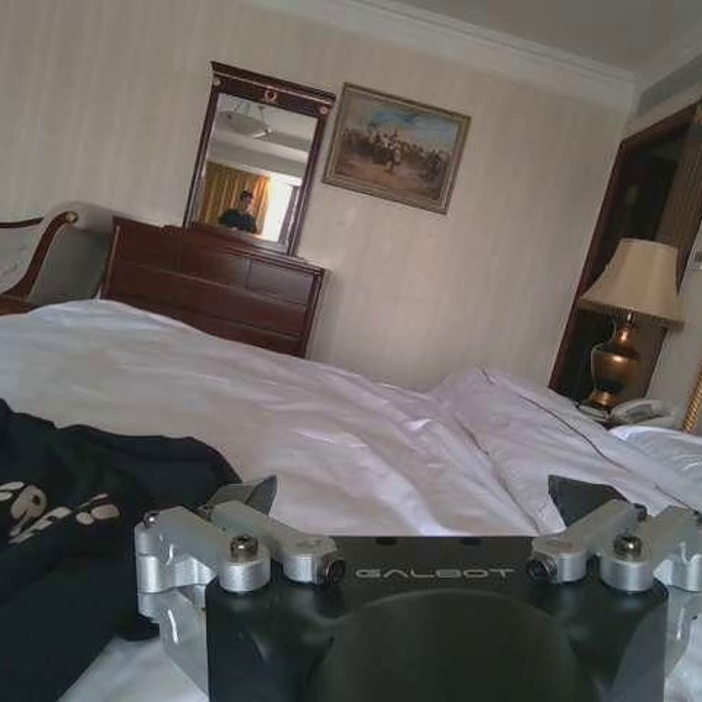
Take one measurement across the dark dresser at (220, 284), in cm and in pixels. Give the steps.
True span ~ 113.2 cm
Endpoints: (111, 257), (315, 308)
Span in pixels = sqrt((315 - 111)**2 + (308 - 257)**2) = 210 px
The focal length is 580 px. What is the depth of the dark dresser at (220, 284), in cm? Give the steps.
Depth = focal length * true span / span in pixels = 580 * 113.2 / 210 = 312.6 cm
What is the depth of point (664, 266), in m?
2.305
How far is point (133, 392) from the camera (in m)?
0.939
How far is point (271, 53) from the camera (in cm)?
342.4
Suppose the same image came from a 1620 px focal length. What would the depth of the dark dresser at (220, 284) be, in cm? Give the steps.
Depth = focal length * true span / span in pixels = 1620 * 113.2 / 210 = 873.3 cm
